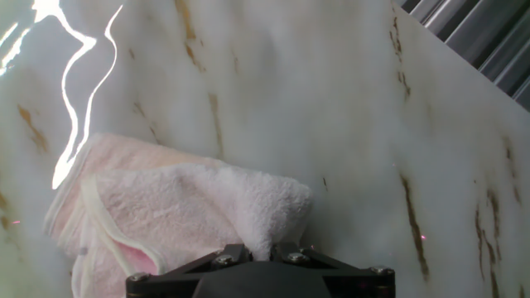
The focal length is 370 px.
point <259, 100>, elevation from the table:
0 mm
